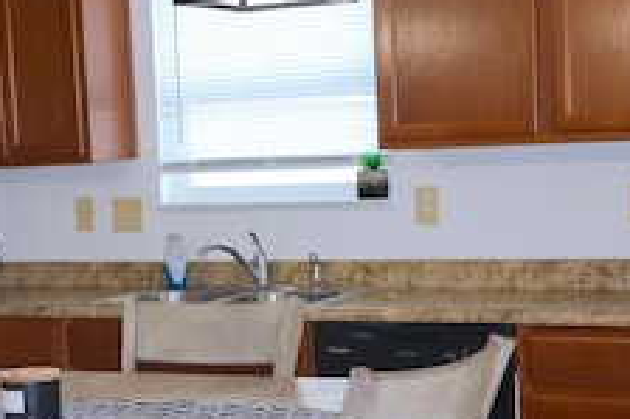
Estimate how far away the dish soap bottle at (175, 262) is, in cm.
489.1
